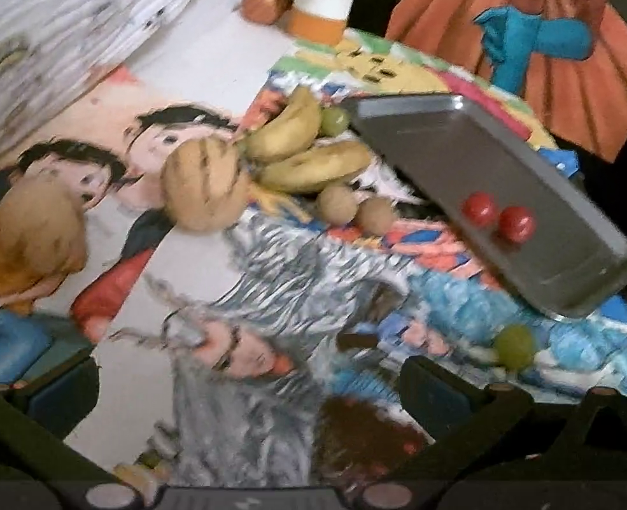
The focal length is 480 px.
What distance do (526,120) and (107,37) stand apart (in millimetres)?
544

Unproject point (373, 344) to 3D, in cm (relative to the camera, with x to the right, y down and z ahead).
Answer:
(3.0, 4.4, 23.3)

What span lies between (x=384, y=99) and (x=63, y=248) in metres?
0.360

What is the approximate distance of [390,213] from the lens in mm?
301

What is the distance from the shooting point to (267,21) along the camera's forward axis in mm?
602

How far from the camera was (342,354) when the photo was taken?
0.738 feet

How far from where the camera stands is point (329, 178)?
307mm

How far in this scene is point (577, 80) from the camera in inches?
31.74

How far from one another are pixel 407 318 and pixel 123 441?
0.158 m

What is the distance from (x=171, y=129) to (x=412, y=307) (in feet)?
0.733

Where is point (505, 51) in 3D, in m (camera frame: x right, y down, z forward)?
(0.389, -0.389, 0.812)

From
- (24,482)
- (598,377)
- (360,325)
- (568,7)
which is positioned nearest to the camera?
(24,482)

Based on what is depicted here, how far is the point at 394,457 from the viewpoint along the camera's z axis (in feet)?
0.601

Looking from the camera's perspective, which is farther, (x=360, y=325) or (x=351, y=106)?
(x=351, y=106)

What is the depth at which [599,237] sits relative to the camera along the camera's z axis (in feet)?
1.300

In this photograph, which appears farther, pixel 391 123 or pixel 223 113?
pixel 391 123

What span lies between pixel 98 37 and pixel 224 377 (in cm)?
25.8

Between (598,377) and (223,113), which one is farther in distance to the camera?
(223,113)

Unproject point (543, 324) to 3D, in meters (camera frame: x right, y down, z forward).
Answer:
(0.156, 0.046, 0.288)

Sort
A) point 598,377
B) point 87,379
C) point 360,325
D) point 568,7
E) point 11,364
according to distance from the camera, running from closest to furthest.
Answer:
point 87,379
point 11,364
point 360,325
point 598,377
point 568,7

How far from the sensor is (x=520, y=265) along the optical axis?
333mm

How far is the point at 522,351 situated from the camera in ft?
0.814

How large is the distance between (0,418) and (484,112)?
1.752 feet
